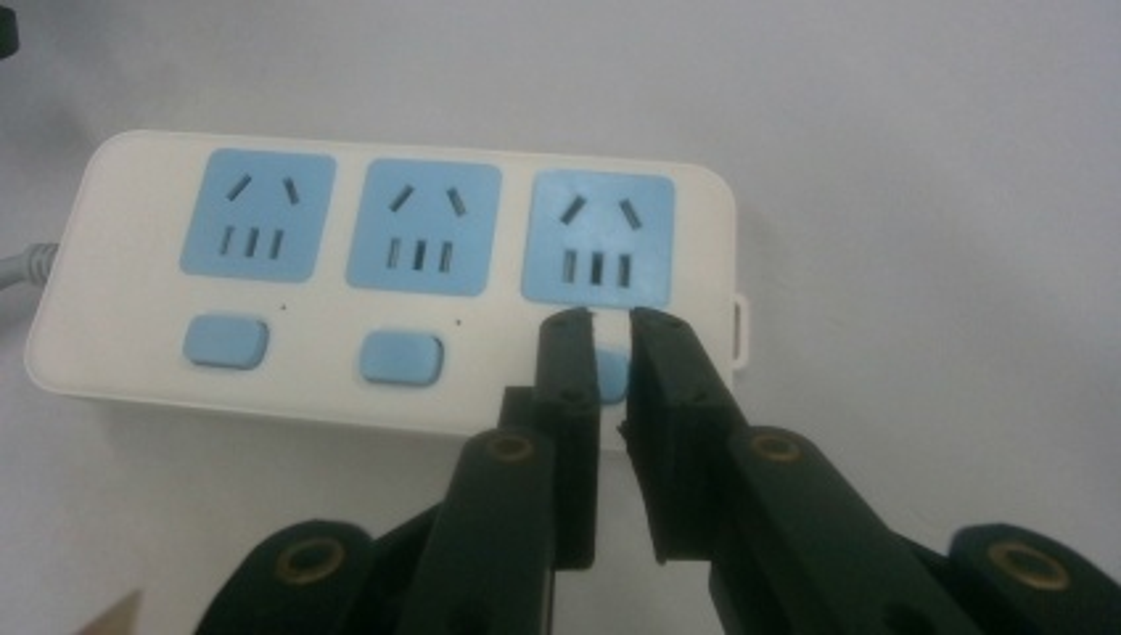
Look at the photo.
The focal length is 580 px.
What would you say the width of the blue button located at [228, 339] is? 1.2cm
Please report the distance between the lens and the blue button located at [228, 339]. 13.1cm
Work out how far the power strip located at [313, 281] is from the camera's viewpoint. 13.5cm
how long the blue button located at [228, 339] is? 1.9cm
